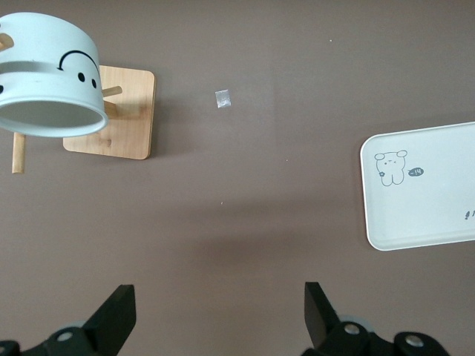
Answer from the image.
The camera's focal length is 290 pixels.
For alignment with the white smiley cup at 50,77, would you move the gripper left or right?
From what I can see, left.
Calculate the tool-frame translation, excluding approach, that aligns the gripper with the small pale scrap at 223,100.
It's 2.0 cm left and 17.7 cm up.
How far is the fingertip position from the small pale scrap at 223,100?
41.8 cm from the fingertips.
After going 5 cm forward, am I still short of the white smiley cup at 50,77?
yes
